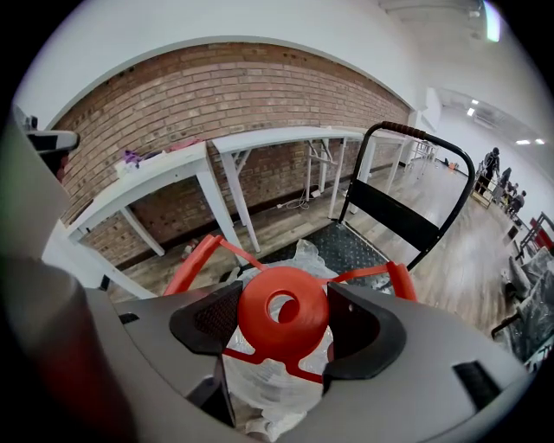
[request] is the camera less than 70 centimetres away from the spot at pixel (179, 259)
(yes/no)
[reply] no
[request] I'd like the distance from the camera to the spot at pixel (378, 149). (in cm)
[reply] 177.8 centimetres from the camera.
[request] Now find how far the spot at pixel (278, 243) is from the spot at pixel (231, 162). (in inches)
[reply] Looks like 26.8 inches.
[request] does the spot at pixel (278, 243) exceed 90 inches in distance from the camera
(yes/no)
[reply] no
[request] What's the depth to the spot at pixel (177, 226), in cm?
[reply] About 96.3 centimetres from the camera.
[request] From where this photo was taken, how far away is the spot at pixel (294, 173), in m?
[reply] The camera is 1.264 metres from the spot at pixel (294, 173).
